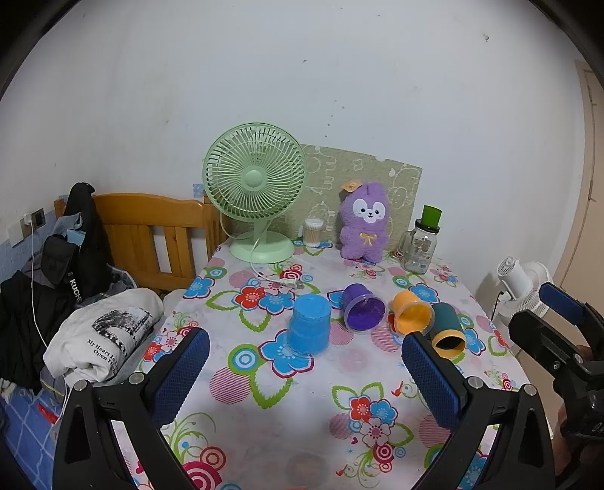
If you packed items into a bag while scanning the picture left to right, would the blue cup at pixel (309, 323) go in after the orange cup at pixel (414, 315)?
Answer: no
Viewed from the camera, which direction does the orange cup at pixel (414, 315) move if it trades places with the blue cup at pixel (309, 323): left or right?
Answer: left
Tapping the green lid on its left edge sends it which way, away from the centre or toward the centre of the image?
Answer: away from the centre
To back away from the green lid, should the gripper move toward the right or left side of the image?
Answer: left
Cropping away the upper part of the picture bit by bit, which of the blue cup at pixel (309, 323) or the green lid is the last to remain?
Answer: the blue cup
